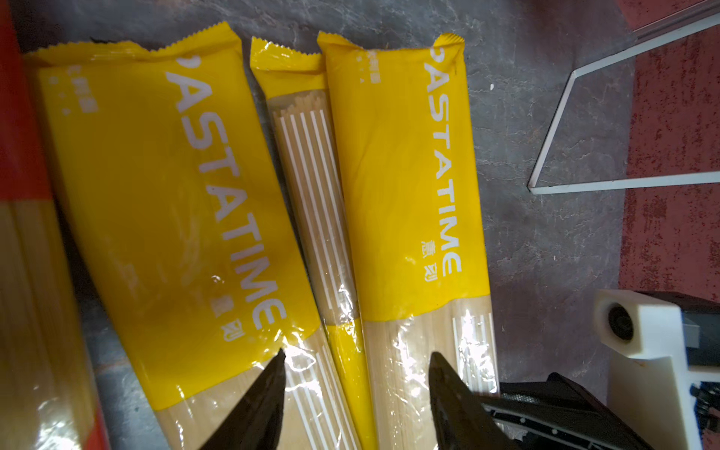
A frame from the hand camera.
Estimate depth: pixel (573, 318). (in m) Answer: 0.380 m
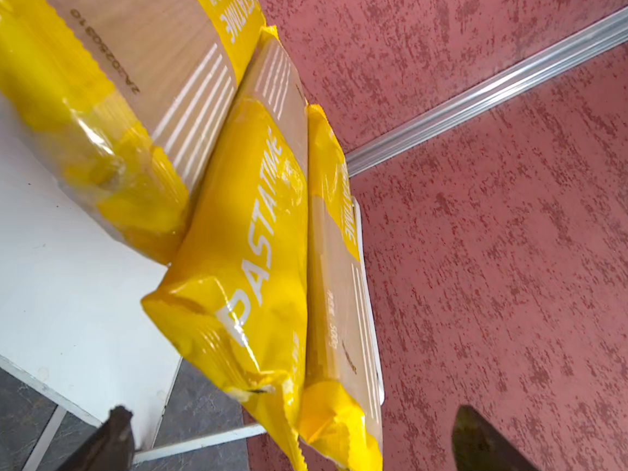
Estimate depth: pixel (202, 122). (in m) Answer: 0.151 m
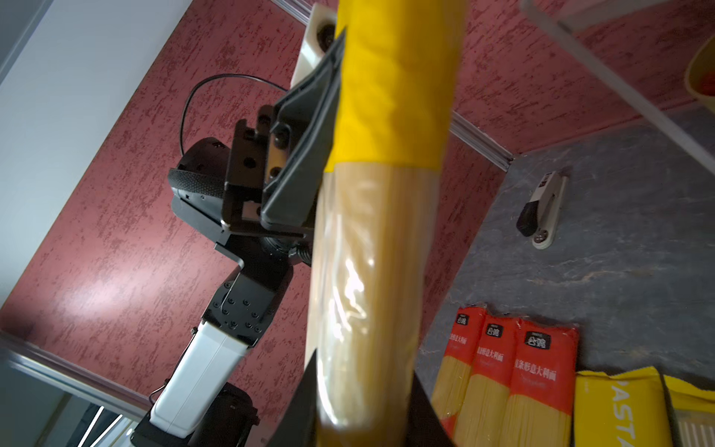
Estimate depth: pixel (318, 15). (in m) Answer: 0.165 m
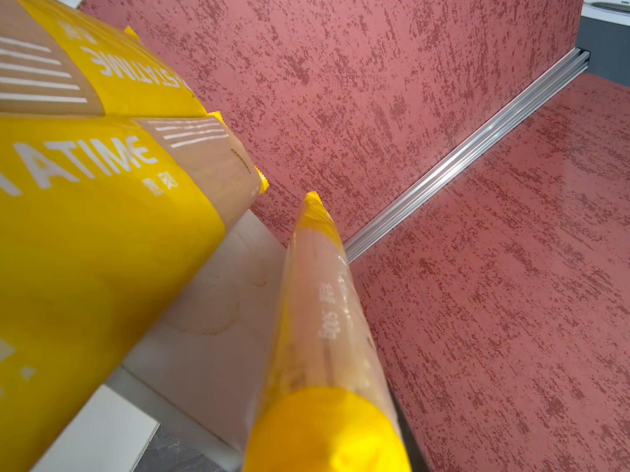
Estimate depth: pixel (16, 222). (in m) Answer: 0.085 m
